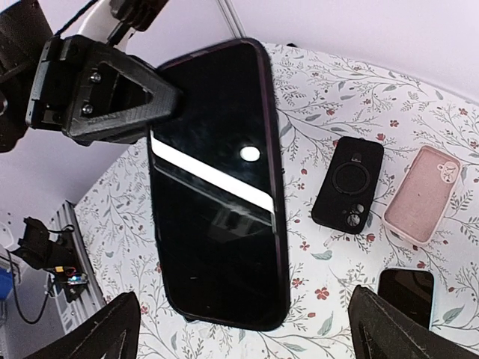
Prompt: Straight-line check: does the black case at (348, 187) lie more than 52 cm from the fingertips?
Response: Nope

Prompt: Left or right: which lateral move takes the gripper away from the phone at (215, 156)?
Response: Right

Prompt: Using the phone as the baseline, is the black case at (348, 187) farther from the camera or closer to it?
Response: Farther

